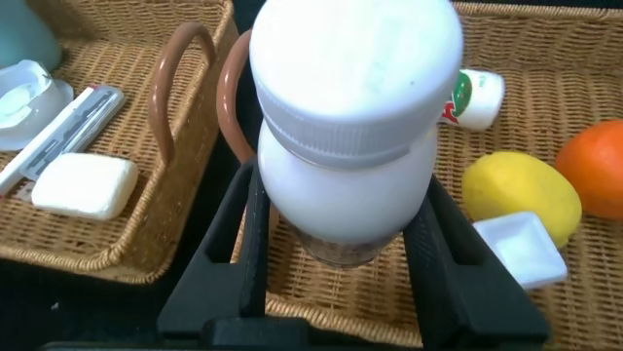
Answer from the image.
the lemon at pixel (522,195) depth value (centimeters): 21
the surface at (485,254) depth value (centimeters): 9
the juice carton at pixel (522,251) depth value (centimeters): 18
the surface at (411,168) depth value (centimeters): 9
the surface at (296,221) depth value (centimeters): 10
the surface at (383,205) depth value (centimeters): 9
